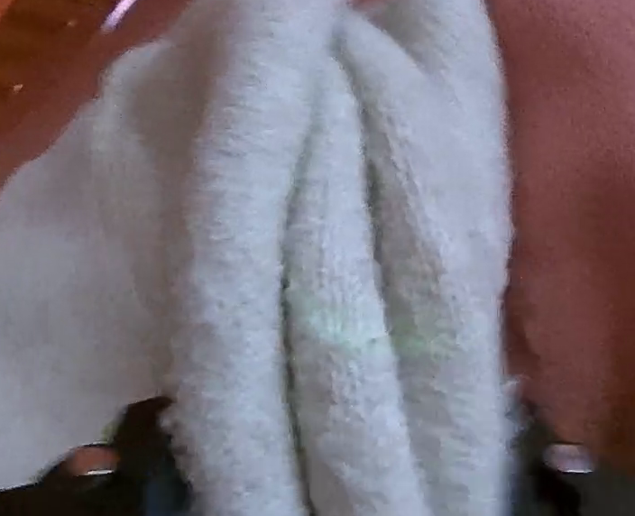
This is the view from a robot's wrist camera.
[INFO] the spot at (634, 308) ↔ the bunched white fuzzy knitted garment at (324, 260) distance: 62 mm.
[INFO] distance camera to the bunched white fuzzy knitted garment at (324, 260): 88 mm.
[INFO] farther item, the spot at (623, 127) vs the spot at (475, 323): The spot at (623, 127).
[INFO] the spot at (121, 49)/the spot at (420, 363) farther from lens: The spot at (121, 49).
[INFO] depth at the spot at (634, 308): 97 mm.
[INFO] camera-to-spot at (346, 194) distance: 94 mm.
